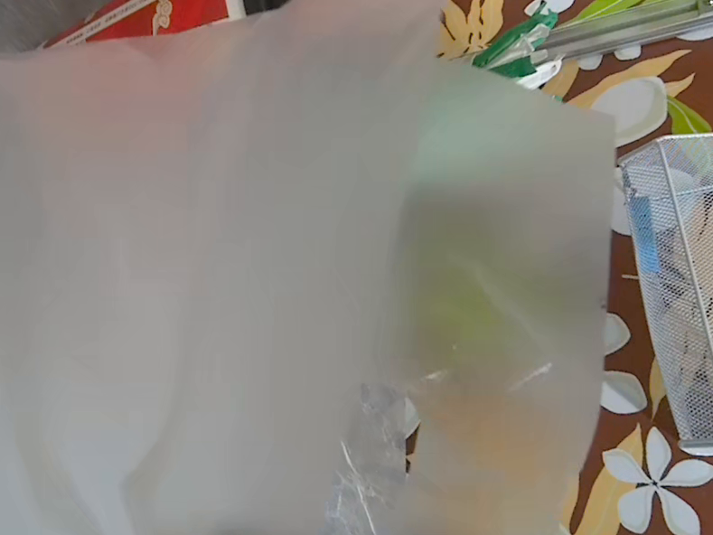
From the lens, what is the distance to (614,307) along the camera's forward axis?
2.490 feet

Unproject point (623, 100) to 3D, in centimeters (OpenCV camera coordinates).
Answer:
(31.4, -19.4, 81.0)

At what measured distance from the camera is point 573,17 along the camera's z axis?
81.0 centimetres

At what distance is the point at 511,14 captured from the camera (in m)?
0.799

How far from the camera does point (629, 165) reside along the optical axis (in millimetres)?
675

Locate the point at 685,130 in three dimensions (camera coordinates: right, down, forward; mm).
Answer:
(363, -150, 772)

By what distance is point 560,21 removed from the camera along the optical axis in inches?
32.11

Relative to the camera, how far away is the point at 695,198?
0.749m

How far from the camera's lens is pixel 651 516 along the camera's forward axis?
0.706 meters

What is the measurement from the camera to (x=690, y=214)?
0.749 metres

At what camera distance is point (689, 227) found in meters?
0.745

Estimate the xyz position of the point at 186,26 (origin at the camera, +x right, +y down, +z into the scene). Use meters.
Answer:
(-0.075, -0.098, 0.251)
